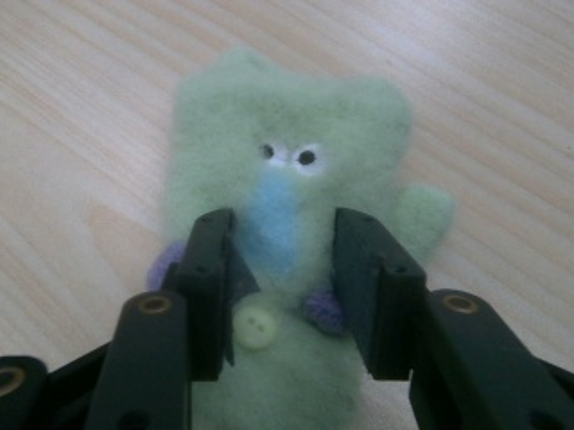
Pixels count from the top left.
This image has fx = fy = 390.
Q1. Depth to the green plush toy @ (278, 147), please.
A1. The camera is separated from the green plush toy @ (278, 147) by 12.7 centimeters.

